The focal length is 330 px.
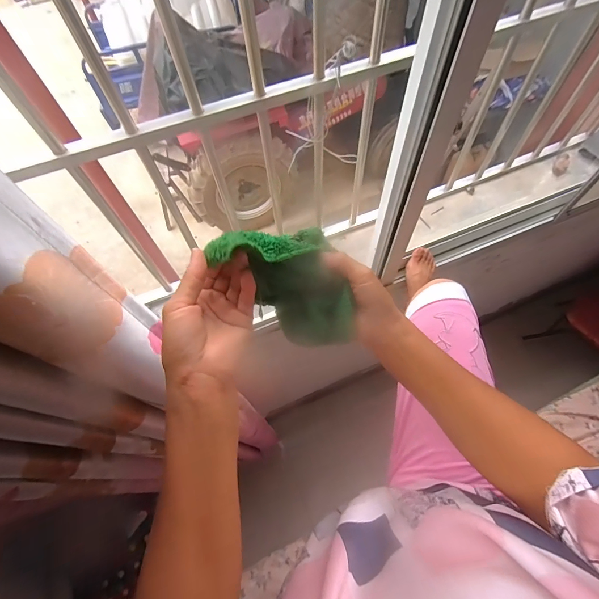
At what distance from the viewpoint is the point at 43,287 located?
26.7 centimetres

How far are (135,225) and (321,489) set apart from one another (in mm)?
1812

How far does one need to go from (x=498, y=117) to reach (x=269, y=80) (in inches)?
73.99

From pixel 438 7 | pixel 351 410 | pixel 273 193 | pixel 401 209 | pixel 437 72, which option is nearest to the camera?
pixel 438 7

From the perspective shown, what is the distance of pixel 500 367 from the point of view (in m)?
2.157

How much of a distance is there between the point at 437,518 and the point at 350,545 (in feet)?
0.234

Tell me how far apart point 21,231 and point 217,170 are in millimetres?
500

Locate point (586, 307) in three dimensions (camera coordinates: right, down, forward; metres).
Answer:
(1.508, 0.040, 1.723)

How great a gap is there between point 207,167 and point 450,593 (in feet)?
9.448

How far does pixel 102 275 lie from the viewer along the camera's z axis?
1.127 ft

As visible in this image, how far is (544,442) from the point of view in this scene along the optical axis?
28.7cm

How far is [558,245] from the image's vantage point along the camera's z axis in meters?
1.716

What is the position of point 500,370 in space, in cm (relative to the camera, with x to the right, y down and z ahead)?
(132.0, 46.5, 216.2)

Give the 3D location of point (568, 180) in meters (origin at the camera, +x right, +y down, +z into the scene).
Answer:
(0.923, -0.410, 1.128)

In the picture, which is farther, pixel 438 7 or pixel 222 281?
pixel 438 7

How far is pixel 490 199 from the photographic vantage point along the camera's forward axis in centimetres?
115.2

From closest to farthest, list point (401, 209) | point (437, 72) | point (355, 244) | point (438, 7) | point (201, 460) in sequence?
point (201, 460)
point (438, 7)
point (437, 72)
point (401, 209)
point (355, 244)

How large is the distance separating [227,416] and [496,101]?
4.377 ft

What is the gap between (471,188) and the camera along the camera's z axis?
3.731 ft

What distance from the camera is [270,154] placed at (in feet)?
2.334

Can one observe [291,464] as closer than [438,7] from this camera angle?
No

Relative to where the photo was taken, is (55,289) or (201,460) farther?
(55,289)

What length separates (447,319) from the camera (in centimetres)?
45.1
